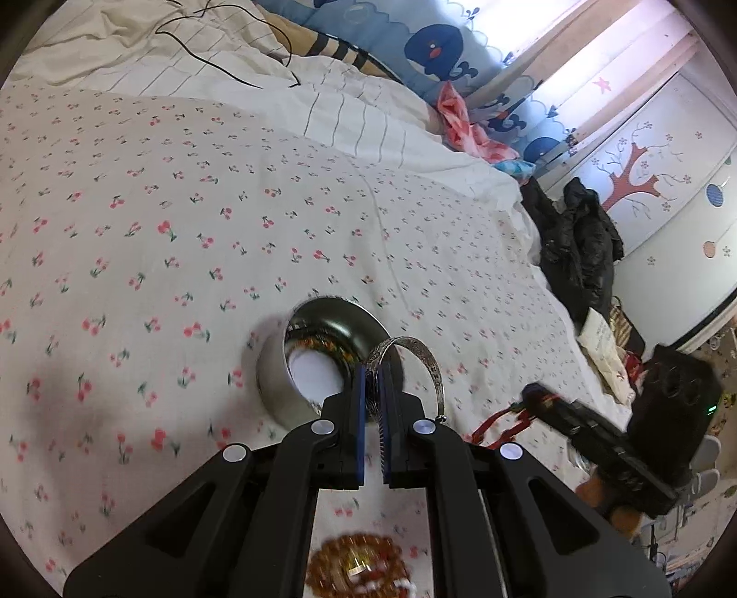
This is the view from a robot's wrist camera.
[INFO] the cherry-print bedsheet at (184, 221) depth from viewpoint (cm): 19.4
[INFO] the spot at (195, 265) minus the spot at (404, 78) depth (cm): -58.5
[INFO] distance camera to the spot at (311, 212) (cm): 30.8
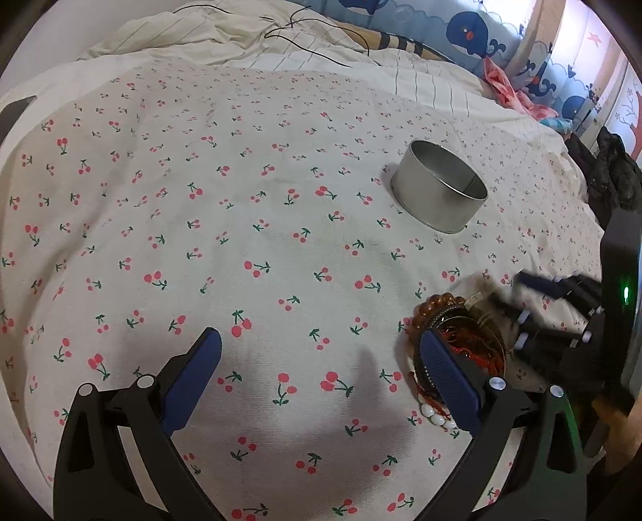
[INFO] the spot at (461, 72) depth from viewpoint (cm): 64.2
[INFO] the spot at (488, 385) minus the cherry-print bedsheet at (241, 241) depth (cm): -11.3
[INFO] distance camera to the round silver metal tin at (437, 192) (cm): 19.6
